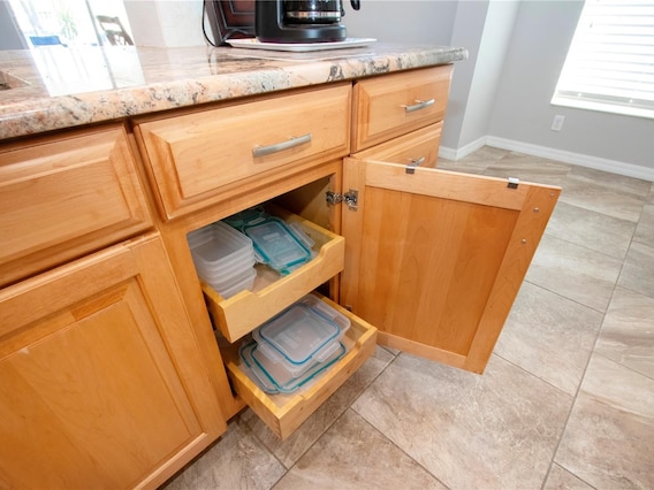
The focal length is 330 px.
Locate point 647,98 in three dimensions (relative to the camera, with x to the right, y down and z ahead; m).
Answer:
(2.10, -0.96, 2.14)

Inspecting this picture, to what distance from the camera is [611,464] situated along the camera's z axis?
839 mm

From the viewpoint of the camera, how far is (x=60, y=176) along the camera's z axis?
1.32 ft

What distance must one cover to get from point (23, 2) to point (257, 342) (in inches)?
117

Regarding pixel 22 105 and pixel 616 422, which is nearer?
pixel 22 105

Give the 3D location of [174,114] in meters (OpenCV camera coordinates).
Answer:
(-0.22, -0.19, 0.47)

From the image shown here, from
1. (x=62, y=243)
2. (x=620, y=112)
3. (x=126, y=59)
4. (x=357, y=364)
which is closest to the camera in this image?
(x=62, y=243)

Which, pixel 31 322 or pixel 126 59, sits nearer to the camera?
pixel 31 322

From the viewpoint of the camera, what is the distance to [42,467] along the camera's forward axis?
530 mm

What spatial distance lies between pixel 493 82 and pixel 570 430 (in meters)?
2.41

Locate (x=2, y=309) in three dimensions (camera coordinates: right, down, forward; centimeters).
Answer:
(-40, 8, 41)

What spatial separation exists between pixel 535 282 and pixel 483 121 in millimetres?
1678

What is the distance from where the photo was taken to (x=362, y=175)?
79 cm

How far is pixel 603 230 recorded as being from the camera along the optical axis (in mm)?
1752

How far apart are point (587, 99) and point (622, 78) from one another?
0.65 ft

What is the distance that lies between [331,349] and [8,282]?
0.67 metres

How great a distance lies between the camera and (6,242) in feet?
1.28

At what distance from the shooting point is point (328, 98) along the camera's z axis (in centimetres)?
67

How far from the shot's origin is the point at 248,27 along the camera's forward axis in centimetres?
103

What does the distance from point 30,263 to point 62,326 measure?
11 cm

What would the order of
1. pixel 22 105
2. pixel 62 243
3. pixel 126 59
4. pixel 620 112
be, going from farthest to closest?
1. pixel 620 112
2. pixel 126 59
3. pixel 62 243
4. pixel 22 105

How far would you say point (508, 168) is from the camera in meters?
2.35

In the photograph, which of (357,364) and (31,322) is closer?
(31,322)
